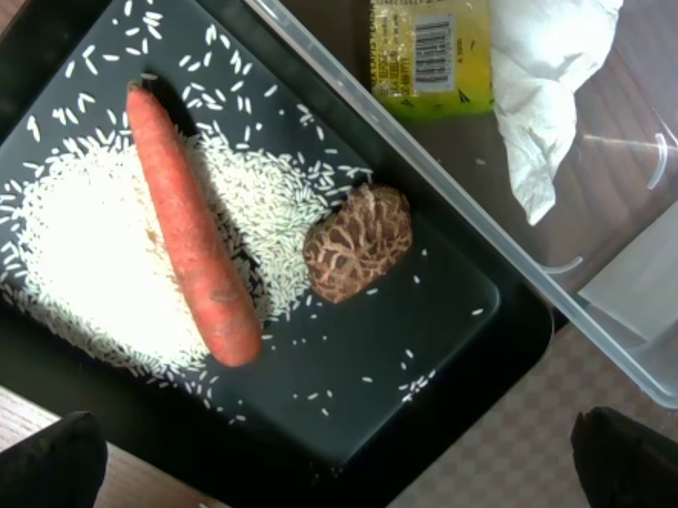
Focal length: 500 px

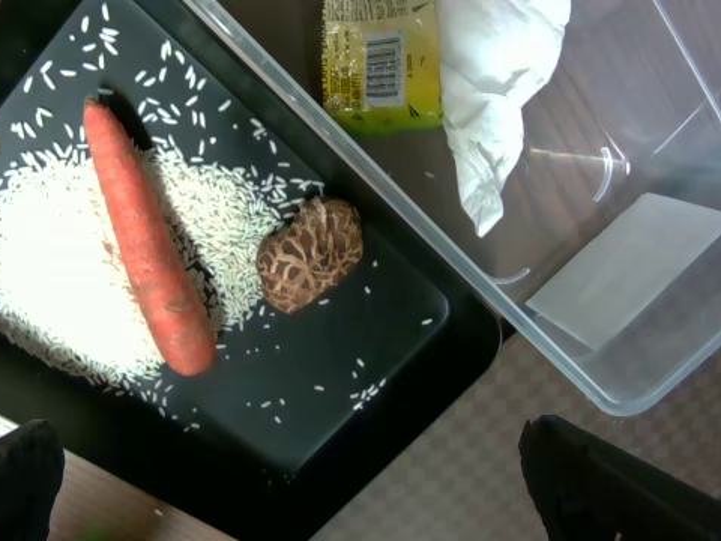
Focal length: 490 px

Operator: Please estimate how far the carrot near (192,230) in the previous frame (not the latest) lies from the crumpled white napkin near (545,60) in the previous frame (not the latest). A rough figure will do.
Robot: ~0.18 meters
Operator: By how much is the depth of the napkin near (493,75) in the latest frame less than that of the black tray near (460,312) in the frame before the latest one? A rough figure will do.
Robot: 0.06 meters
